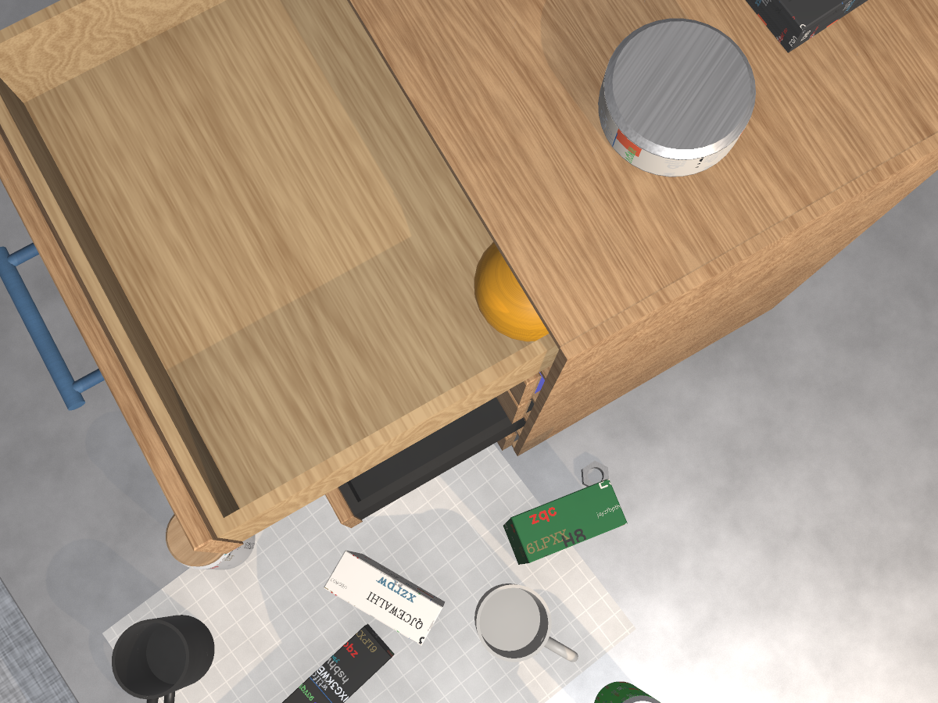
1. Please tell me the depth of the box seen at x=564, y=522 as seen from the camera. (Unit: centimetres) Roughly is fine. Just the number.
92
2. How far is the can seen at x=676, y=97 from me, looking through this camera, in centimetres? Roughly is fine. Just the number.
60
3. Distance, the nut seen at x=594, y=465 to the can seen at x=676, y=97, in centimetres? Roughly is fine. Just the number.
55
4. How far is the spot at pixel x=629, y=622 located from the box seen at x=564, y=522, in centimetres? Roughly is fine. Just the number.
21
